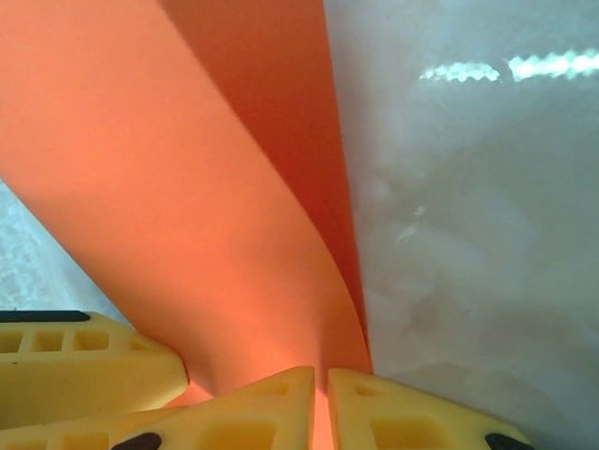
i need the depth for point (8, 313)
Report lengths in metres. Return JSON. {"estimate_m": 0.144}
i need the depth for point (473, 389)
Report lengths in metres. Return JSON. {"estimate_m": 0.069}
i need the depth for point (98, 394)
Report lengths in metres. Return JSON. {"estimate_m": 0.126}
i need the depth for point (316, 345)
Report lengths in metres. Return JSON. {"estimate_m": 0.087}
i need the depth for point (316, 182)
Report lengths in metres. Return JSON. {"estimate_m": 0.072}
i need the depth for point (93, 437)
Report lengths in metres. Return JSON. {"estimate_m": 0.077}
